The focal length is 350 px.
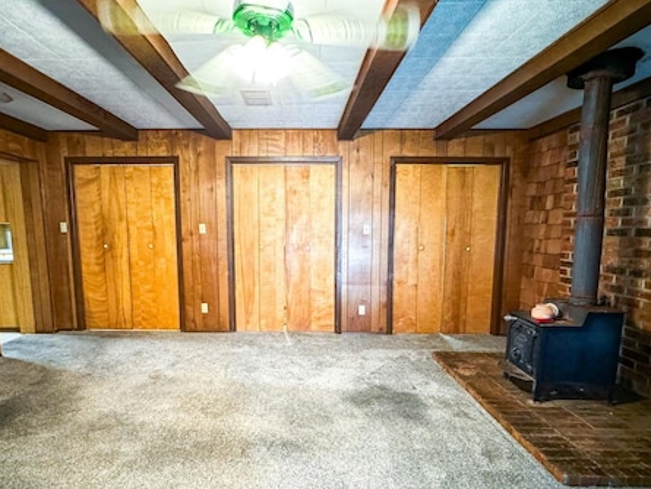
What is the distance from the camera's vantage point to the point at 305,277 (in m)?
4.21

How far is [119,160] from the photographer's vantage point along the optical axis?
4000 millimetres

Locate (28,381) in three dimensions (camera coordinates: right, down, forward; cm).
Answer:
(-244, 112, 255)

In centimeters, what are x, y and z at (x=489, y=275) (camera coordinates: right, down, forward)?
(187, 40, 434)

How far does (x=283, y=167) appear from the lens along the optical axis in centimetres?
417

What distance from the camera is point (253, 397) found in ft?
8.06

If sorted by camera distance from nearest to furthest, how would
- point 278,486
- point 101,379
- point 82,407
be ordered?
point 278,486, point 82,407, point 101,379

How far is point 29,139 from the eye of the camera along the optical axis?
12.2 ft

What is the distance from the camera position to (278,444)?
1.90 meters

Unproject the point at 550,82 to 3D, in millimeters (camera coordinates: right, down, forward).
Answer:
(1663, -1191, 2996)

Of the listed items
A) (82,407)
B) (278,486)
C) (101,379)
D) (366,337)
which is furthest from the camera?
(366,337)

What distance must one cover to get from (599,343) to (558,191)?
6.30 feet

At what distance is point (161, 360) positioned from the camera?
10.2 feet

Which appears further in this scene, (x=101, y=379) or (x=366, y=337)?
(x=366, y=337)

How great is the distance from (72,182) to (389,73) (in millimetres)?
3721

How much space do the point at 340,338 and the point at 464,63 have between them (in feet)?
9.07

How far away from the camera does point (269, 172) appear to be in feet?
13.6

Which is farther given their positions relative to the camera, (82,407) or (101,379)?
(101,379)

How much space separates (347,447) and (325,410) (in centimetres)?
42

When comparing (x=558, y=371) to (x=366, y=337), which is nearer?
(x=558, y=371)

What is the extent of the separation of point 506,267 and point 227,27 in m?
3.82

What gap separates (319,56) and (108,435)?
2.69 meters

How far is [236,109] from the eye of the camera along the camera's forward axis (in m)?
3.41
